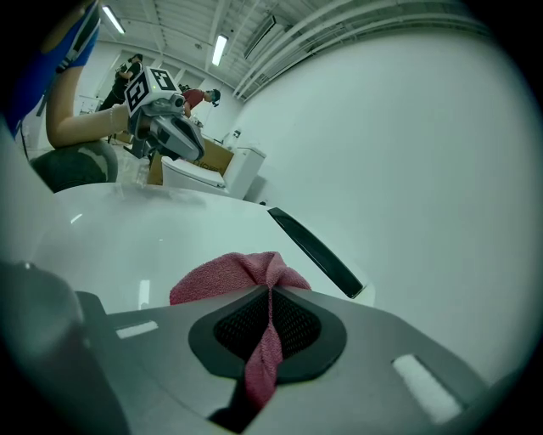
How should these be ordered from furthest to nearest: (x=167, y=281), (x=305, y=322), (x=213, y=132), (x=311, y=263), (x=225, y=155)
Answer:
(x=213, y=132) → (x=225, y=155) → (x=311, y=263) → (x=167, y=281) → (x=305, y=322)

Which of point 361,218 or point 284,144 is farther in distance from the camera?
point 284,144

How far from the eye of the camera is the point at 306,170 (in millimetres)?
642

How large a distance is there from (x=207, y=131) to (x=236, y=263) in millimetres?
4381

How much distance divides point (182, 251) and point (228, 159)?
1129 millimetres

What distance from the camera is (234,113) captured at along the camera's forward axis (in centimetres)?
317.7

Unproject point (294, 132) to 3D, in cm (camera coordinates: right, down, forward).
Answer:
(16.7, -63.6, 82.2)

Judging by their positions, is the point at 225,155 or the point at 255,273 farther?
the point at 225,155

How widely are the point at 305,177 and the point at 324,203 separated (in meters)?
0.197

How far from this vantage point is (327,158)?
56.2 centimetres

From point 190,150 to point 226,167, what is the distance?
1013mm

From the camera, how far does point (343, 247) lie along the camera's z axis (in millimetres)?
412

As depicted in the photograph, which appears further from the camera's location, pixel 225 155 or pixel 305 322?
pixel 225 155

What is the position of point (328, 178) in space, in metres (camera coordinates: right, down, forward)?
(0.254, -0.180, 0.530)

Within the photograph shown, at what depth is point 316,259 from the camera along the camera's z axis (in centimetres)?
22.5

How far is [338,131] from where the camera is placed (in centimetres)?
54.4

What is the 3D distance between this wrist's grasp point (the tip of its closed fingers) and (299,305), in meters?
0.043

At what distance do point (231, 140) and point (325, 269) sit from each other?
268.0cm

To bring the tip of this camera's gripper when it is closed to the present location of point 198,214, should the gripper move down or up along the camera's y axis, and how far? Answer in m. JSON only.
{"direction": "up", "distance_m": 0.061}

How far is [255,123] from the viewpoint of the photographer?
158.8cm

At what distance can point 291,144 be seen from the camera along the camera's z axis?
0.808 metres

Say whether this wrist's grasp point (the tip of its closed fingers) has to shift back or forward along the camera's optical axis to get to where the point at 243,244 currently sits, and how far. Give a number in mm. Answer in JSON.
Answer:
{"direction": "forward", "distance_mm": 84}

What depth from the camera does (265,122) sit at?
132.3 centimetres

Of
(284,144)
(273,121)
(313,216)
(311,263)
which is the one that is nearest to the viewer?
(311,263)

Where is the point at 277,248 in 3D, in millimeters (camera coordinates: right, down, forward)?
(9, 51, 217)

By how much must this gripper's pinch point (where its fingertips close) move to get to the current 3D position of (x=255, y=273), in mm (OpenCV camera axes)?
(-8, -2, 9)

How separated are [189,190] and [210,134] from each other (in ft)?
13.460
